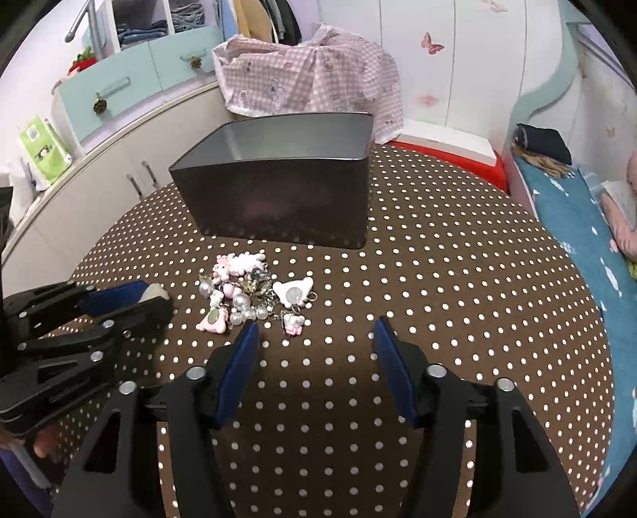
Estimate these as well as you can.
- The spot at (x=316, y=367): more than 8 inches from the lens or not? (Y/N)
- N
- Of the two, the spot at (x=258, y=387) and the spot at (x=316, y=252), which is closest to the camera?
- The spot at (x=258, y=387)
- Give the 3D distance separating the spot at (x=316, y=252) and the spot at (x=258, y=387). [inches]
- Around 3.8 inches
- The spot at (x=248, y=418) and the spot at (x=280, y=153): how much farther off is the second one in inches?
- Around 1.0 inches
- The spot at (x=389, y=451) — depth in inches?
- Around 3.5 inches
